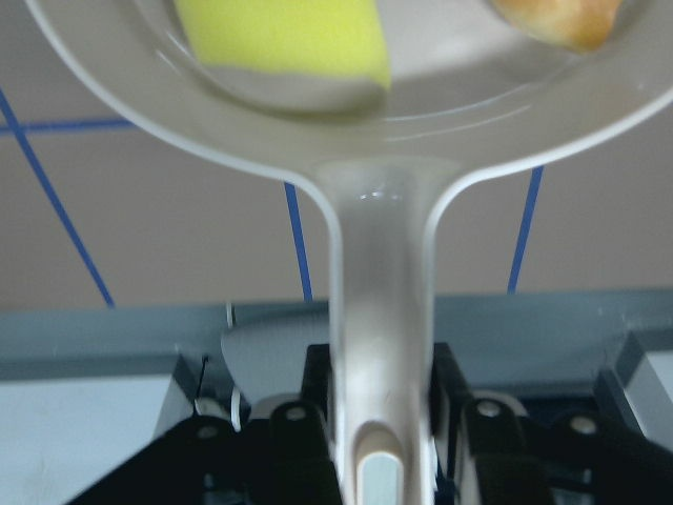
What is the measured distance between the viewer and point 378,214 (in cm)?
14.4

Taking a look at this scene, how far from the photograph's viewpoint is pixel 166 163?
0.430m

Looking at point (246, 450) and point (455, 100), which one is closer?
point (246, 450)

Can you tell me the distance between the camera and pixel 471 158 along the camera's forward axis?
15.3cm

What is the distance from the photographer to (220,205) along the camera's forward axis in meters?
0.454

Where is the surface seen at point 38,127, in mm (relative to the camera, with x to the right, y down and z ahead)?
(-257, -103, 411)

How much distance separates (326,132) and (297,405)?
0.104m

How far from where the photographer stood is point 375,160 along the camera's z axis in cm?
15.4

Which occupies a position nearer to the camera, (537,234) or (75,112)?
(75,112)

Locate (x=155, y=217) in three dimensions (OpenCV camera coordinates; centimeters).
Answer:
(-17.7, -3.2, 45.9)

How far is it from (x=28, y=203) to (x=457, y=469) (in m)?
0.468

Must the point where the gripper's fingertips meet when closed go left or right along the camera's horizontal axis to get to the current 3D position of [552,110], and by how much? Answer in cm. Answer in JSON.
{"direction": "right", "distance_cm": 5.9}

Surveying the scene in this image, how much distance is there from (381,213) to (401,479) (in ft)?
0.249

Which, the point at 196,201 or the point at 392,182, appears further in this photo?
the point at 196,201

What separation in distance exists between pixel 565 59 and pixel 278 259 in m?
0.350

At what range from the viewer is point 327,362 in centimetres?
14.5

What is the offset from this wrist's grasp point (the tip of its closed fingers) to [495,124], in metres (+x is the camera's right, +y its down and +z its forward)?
(0.043, -0.084, 0.018)

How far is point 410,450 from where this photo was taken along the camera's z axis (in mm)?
143

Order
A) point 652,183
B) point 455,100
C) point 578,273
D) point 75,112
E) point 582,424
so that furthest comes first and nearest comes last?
point 578,273 → point 652,183 → point 75,112 → point 455,100 → point 582,424

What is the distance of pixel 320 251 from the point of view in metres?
0.483

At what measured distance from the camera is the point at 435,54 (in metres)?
0.185

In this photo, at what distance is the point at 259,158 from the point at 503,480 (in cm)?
11.1

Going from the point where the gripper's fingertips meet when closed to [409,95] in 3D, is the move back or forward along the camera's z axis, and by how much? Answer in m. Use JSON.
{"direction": "forward", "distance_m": 0.029}

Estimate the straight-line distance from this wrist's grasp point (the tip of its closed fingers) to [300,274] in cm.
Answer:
34.4

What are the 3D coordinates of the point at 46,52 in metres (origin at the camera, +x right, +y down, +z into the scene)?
(-0.232, -0.155, 0.380)

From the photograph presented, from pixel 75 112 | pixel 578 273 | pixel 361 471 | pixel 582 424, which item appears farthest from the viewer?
pixel 578 273

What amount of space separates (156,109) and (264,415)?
99mm
